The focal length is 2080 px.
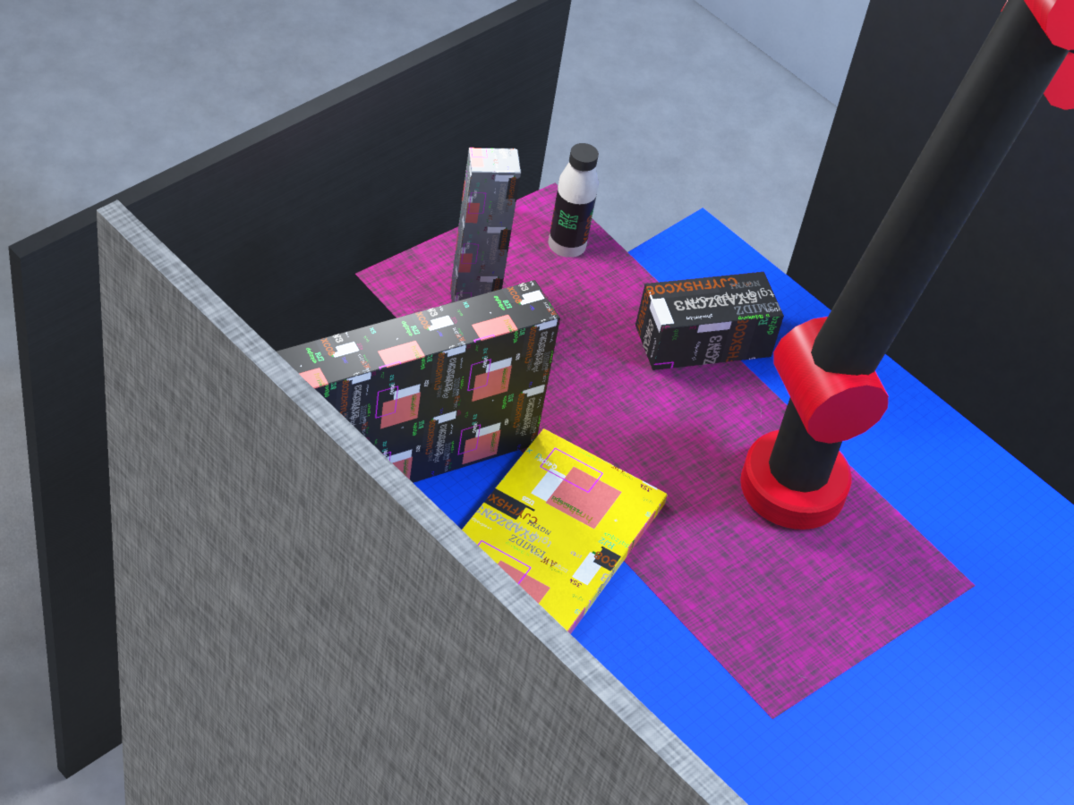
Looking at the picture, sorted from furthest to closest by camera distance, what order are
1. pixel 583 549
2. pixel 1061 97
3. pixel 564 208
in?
1. pixel 564 208
2. pixel 583 549
3. pixel 1061 97

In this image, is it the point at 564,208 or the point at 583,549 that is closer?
the point at 583,549

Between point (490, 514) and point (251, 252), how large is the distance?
0.45m

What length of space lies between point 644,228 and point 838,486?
1.52 meters

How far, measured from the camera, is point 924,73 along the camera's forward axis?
234.9 cm

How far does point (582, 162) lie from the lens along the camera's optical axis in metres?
2.19

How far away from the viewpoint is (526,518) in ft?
6.63

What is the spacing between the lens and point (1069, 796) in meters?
1.91

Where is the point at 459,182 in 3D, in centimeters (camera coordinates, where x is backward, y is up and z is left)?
(-246.9, 26.2, 9.2)

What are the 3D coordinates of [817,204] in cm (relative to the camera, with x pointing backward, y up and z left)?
(-258.5, 24.7, -34.9)

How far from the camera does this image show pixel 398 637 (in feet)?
5.20

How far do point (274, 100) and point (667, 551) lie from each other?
72.27 inches

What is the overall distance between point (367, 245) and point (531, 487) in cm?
49.2

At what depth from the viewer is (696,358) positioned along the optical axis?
219.4 cm

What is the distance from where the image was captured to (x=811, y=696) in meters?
1.95

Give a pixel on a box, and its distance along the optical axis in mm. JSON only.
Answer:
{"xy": [485, 222], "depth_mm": 2113}

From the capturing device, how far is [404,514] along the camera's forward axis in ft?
4.86

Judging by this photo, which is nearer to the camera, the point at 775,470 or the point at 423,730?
the point at 423,730
